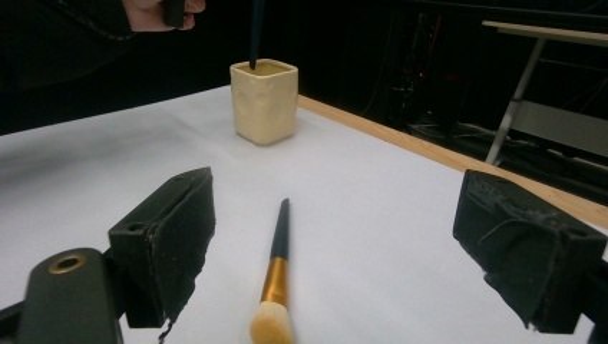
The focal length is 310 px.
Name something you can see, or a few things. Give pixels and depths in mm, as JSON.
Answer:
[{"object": "small brush", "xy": [277, 270], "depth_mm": 266}]

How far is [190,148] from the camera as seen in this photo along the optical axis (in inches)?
18.41

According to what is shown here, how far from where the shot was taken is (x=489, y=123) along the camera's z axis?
194.1 cm

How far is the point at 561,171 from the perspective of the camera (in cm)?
170.2

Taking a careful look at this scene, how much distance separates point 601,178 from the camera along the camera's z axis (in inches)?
64.91

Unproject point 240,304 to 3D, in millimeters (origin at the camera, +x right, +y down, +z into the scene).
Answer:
(-52, 109, 255)

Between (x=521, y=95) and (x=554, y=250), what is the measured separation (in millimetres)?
1722

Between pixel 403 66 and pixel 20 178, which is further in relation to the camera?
pixel 403 66

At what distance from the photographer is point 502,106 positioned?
73.27 inches

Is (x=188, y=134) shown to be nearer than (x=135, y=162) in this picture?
No

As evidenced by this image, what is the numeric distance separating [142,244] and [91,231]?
31.9 cm

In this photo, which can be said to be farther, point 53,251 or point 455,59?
point 455,59

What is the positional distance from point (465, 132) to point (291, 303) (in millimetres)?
2041

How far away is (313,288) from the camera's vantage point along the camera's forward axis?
27.1cm

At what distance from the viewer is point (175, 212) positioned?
0.069 meters

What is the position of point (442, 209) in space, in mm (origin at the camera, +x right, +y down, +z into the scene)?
(165, 46, 370)

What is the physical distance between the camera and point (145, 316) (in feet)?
0.215

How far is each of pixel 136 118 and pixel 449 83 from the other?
184.0cm
